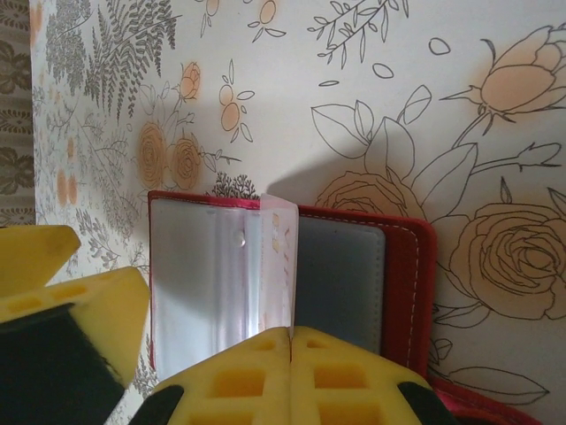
Give me the range from the camera to the point at x=499, y=390. [centimeters] Answer: 8.0
please estimate depth for the point at x=153, y=160
[centimeters] Answer: 20.0
Depth reading at the point at x=138, y=142? [centimeters] Answer: 21.4
Find the distance between the point at x=269, y=333 and the camera. [centimeters] Answer: 8.5
As seen in the photo, which lies farther from the camera: the point at x=162, y=336 or the point at x=292, y=220? Answer: point at x=162, y=336
